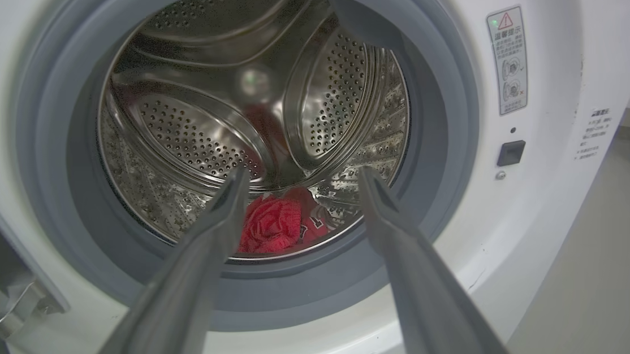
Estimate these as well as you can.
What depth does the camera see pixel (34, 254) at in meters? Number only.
0.198
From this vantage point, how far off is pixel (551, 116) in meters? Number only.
0.223
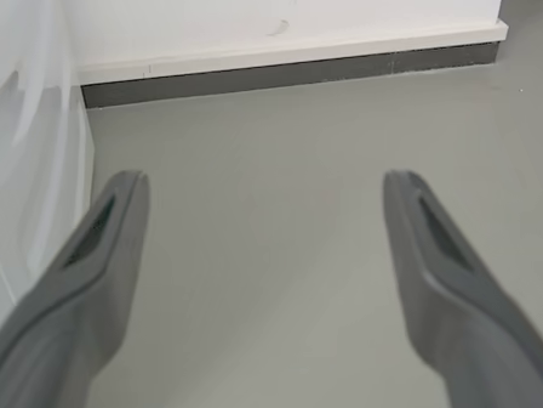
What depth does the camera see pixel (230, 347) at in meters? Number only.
0.622
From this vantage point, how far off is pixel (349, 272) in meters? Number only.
0.688
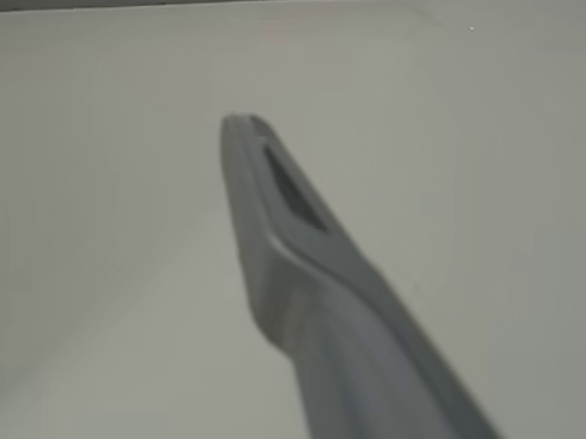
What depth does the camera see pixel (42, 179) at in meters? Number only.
0.680
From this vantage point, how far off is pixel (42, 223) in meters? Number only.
0.645
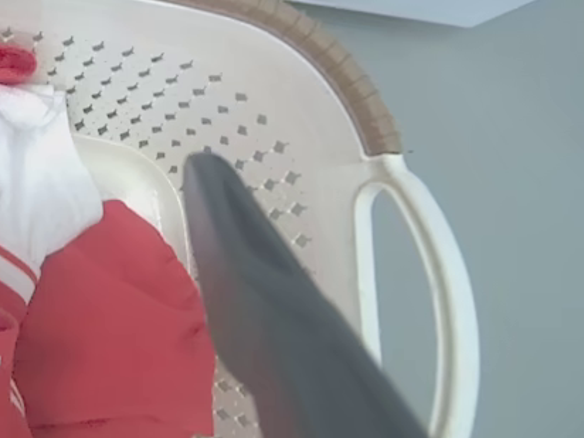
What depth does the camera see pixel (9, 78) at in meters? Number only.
0.273
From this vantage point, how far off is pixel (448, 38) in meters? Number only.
0.481
